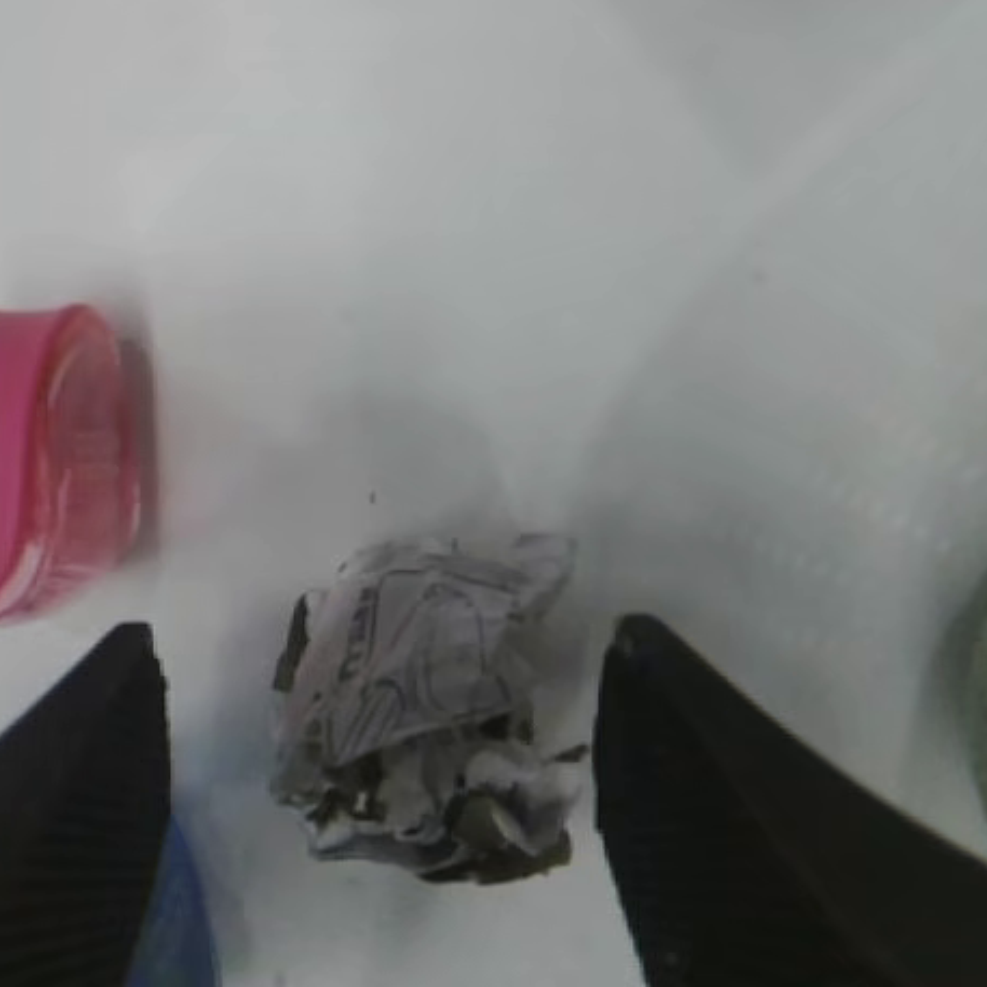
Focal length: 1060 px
In the left-right direction, the crumpled paper at <426, 707> is displaced from the claw by 0.6 centimetres right.
